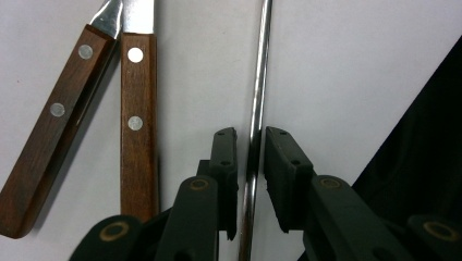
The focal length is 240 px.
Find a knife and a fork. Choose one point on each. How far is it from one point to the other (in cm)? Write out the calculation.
Knife: at (135, 98), depth ≈ 9.8 cm
Fork: at (59, 121), depth ≈ 10.0 cm
Gap across the image ≈ 3.5 cm
Depth gap = 10.0 - 9.8 = 0.2 cm
Straight-line distance = √(gap across the image² + depth gap²) = √(3.5² + 0.2²) = 3.5 cm
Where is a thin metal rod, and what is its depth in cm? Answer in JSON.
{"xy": [259, 82], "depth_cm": 10.7}
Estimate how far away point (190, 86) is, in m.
0.108
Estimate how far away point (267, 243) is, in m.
0.114
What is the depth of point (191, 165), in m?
0.110
